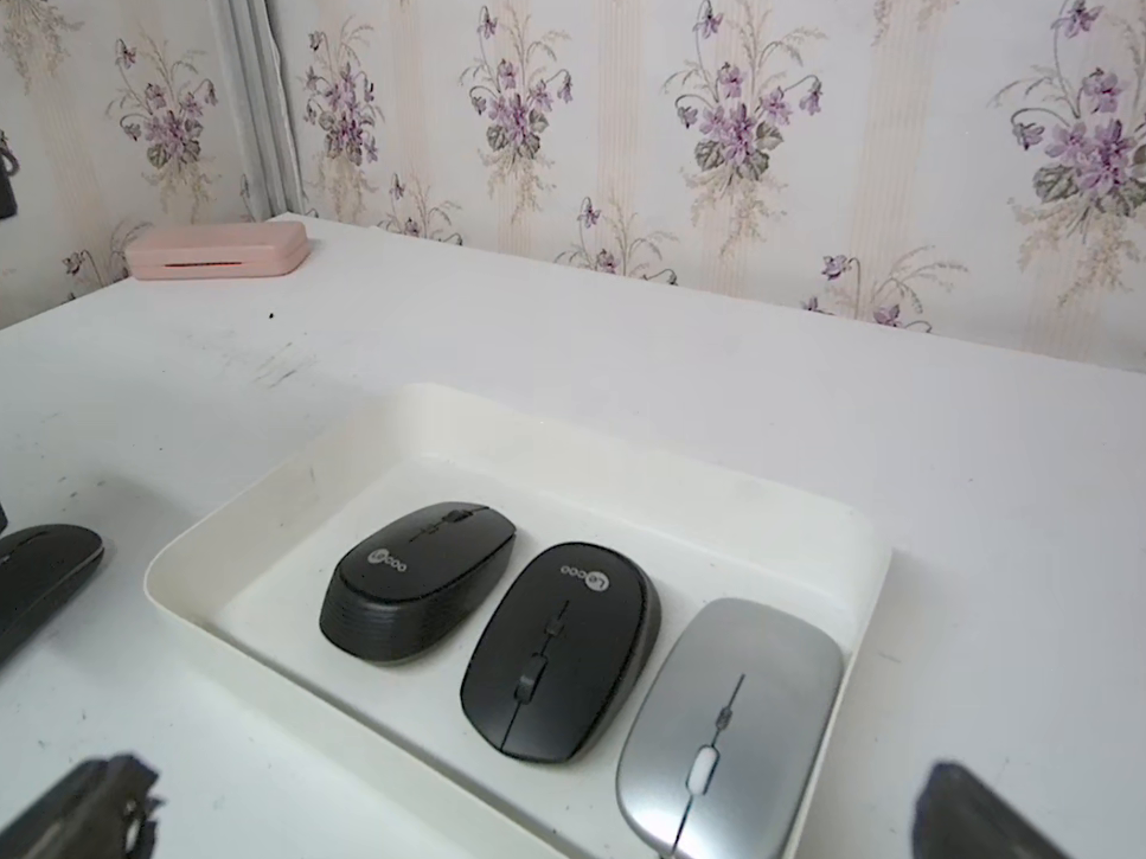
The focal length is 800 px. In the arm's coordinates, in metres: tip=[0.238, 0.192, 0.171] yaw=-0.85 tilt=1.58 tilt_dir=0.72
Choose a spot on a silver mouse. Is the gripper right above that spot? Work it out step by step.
Silver mouse: pixel (721, 751)
Going straight down, the gripper lands: below the image
Error right in the image ≈ 0.060 m
Error up in the image ≈ 0.123 m
Image right, in the arm's axes = (cos(yaw), sin(yaw)) = (cos(-0.85), sin(-0.85)) = (0.660, -0.751)
Image up, in the arm's axes = (-sin(yaw), cos(yaw)) = (0.751, 0.660)
Move = error right * image right + error up * image up = 0.060 * (0.660, -0.751) + 0.123 * (0.751, 0.660) = (0.132, 0.036) m
New position = tip + move = (0.238, 0.192) + (0.132, 0.036) = (0.370, 0.228) m
Length of the move = sqrt(0.132^2 + 0.036^2) = 0.137 m
Lined up (within 0.02 m)? 0.137 >= 0.02, so no
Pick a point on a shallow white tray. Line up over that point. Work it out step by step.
Shallow white tray: pixel (721, 534)
Going straight down, the gripper lands: below the image
Error right in the image ≈ 0.088 m
Error up in the image ≈ 0.243 m
Image right, in the arm's axes = (cos(yaw), sin(yaw)) = (cos(-0.85), sin(-0.85)) = (0.660, -0.751)
Image up, in the arm's axes = (-sin(yaw), cos(yaw)) = (0.751, 0.660)
Move = error right * image right + error up * image up = 0.088 * (0.660, -0.751) + 0.243 * (0.751, 0.660) = (0.241, 0.094) m
New position = tip + move = (0.238, 0.192) + (0.241, 0.094) = (0.479, 0.286) m
Length of the move = sqrt(0.241^2 + 0.094^2) = 0.259 m
Lined up to begin with (within 0.02 m)? 0.259 >= 0.02, so no
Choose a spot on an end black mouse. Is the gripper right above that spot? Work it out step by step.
End black mouse: pixel (420, 574)
Going straight down, the gripper lands: below the image
Error right in the image ≈ -0.050 m
Error up in the image ≈ 0.207 m
Image right, in the arm's axes = (cos(yaw), sin(yaw)) = (cos(-0.85), sin(-0.85)) = (0.660, -0.751)
Image up, in the arm's axes = (-sin(yaw), cos(yaw)) = (0.751, 0.660)
Move = error right * image right + error up * image up = -0.050 * (0.660, -0.751) + 0.207 * (0.751, 0.660) = (0.122, 0.174) m
New position = tip + move = (0.238, 0.192) + (0.122, 0.174) = (0.360, 0.366) m
Length of the move = sqrt(0.122^2 + 0.174^2) = 0.213 m
Lined up (within 0.02 m)? 0.213 >= 0.02, so no
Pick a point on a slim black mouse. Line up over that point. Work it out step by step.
Slim black mouse: pixel (1, 594)
Going straight down, the gripper lands: below the image
Error right in the image ≈ -0.244 m
Error up in the image ≈ 0.217 m
Image right, in the arm's axes = (cos(yaw), sin(yaw)) = (cos(-0.85), sin(-0.85)) = (0.660, -0.751)
Image up, in the arm's axes = (-sin(yaw), cos(yaw)) = (0.751, 0.660)
Move = error right * image right + error up * image up = -0.244 * (0.660, -0.751) + 0.217 * (0.751, 0.660) = (0.002, 0.326) m
New position = tip + move = (0.238, 0.192) + (0.002, 0.326) = (0.240, 0.518) m
Length of the move = sqrt(0.002^2 + 0.326^2) = 0.326 m
Lined up to begin with (within 0.02 m)? 0.326 >= 0.02, so no
